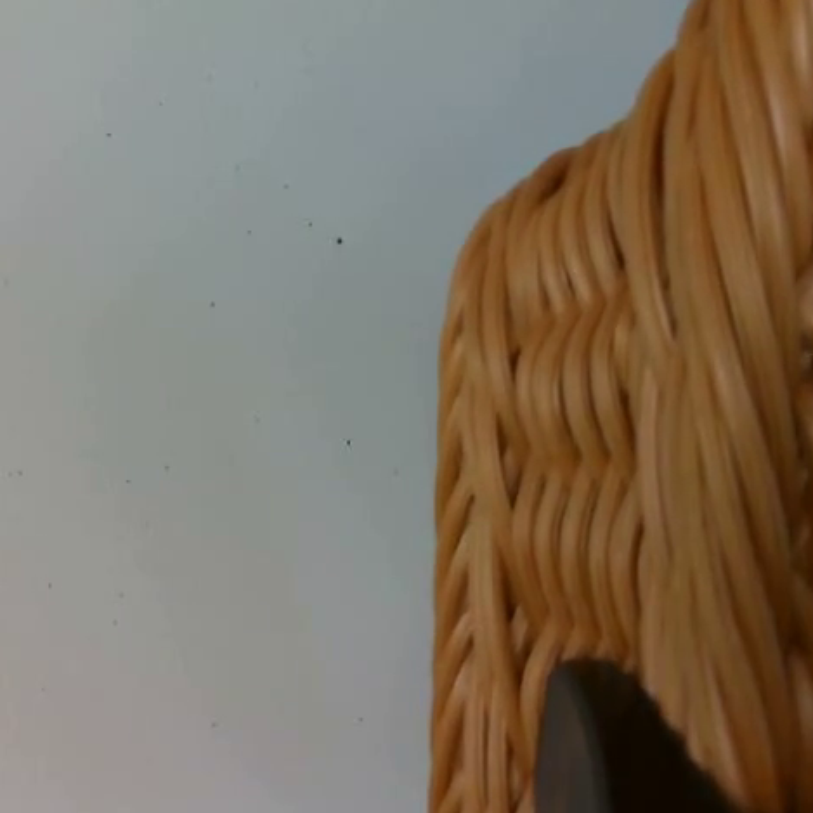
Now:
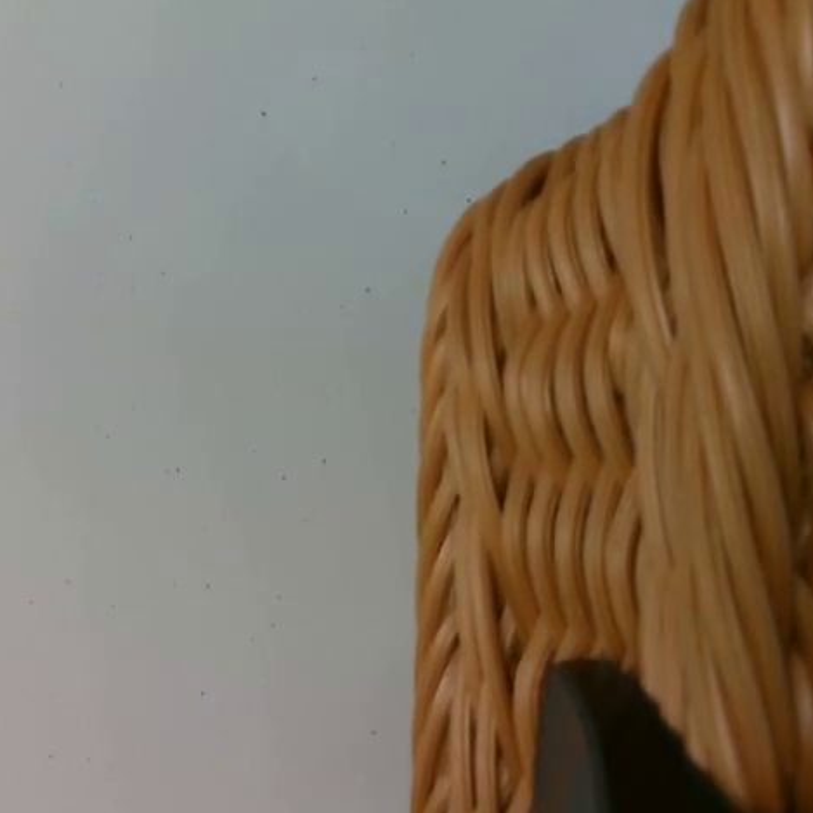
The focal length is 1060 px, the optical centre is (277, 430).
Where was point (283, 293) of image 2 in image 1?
[132, 309]
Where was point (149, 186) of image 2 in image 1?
[0, 202]
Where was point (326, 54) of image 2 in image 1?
[179, 83]
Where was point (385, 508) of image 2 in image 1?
[228, 514]
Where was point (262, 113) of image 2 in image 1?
[114, 137]
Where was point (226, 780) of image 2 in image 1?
[63, 775]
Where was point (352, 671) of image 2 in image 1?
[192, 670]
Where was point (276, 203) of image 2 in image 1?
[127, 223]
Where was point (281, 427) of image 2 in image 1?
[127, 436]
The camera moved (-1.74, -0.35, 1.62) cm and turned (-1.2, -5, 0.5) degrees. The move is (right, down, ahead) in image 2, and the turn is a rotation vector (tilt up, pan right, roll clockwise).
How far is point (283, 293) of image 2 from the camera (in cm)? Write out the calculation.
Match in image 1: (132, 309)
Lens distortion: small
With the camera's turn undone = (132, 309) rotated by (1.2, 5, -0.5) degrees = (224, 288)
Parallax in x = 224 - 283 = -59 px
Pixels from centre = 224 - 277 = -53 px
Depth = (focal length * move right - pixels from centre * move ahead) / parallax = (1060 * (-1.74) - (-53) * 1.62) / (-59) = (-1844.4 - (-85.86)) / (-59) = -1758.54 / (-59) = 29.8 cm
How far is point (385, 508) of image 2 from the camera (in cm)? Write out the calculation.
Match in image 1: (228, 514)
Lens distortion: small
With the camera's turn undone = (228, 514) rotated by (1.2, 5, -0.5) degrees = (321, 492)
Parallax in x = 321 - 385 = -64 px
Pixels from centre = 321 - 277 = 44 px
Depth = (focal length * move right - pixels from centre * move ahead) / parallax = (1060 * (-1.74) - 44 * 1.62) / (-64) = (-1844.4 - 71.28) / (-64) = -1915.68 / (-64) = 29.9 cm
